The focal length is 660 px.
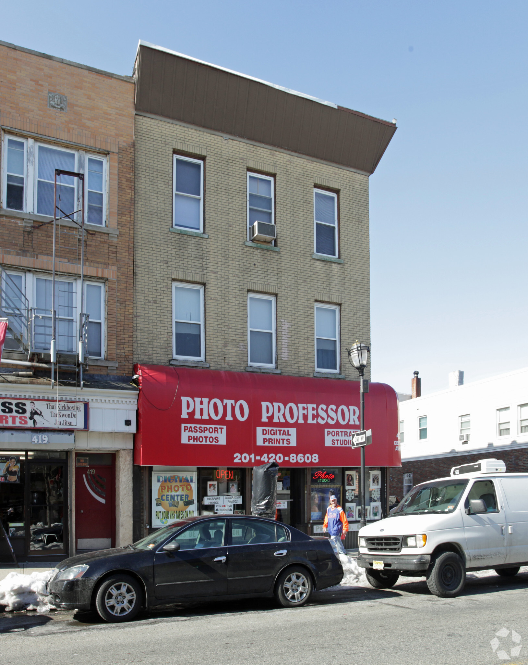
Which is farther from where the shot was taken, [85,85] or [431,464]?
[431,464]

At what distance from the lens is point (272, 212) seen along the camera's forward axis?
59.8 feet

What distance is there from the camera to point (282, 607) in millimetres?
9750

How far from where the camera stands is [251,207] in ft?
59.0

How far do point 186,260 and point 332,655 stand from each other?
11356 millimetres

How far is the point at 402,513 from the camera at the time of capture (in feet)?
37.9

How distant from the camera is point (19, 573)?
12.1 m

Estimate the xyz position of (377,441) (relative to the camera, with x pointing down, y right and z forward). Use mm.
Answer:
(2895, 3007, 17672)

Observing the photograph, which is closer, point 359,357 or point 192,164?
point 359,357

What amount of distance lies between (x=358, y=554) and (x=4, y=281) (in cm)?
929

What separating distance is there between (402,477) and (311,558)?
29841 millimetres

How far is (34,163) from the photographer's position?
15195mm

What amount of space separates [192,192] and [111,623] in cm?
1132

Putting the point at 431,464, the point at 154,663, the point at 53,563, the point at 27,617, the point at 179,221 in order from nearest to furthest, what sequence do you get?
the point at 154,663
the point at 27,617
the point at 53,563
the point at 179,221
the point at 431,464

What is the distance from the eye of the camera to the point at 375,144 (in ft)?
64.3

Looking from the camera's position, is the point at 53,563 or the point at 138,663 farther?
the point at 53,563

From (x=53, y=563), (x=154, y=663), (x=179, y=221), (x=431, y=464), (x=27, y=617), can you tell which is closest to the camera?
(x=154, y=663)

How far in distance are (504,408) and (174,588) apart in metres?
25.8

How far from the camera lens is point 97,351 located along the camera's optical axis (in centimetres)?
1537

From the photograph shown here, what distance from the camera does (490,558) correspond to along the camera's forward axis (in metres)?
10.8

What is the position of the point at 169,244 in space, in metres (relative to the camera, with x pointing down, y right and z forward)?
(-2.19, -2.35, 16.48)

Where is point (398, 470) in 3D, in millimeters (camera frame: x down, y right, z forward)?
(8116, 7906, 39062)

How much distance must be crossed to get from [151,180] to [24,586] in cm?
1002
